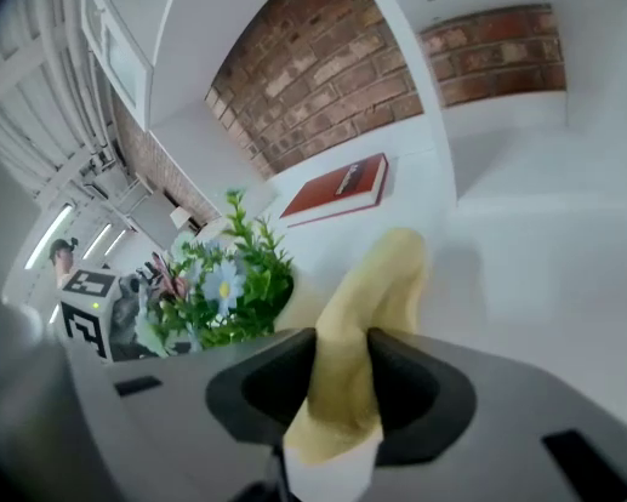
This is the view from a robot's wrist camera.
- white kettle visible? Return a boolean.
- False
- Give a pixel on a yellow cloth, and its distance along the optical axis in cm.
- [355, 337], 9.7 cm
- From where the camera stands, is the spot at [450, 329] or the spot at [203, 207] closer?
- In the depth comparison of the spot at [450, 329] and the spot at [203, 207], the closer one is the spot at [450, 329].
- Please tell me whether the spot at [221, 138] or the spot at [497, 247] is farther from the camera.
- Between the spot at [221, 138] and the spot at [497, 247], the one lying at greater depth is the spot at [221, 138].
